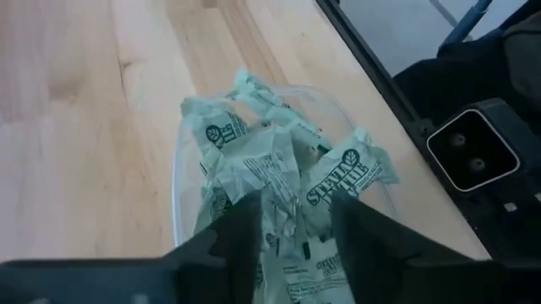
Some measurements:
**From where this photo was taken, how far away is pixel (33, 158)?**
about 15.7 cm

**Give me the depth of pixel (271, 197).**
about 11.4 cm

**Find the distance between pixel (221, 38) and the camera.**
about 22.3 cm

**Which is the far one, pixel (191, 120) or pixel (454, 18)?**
pixel (454, 18)

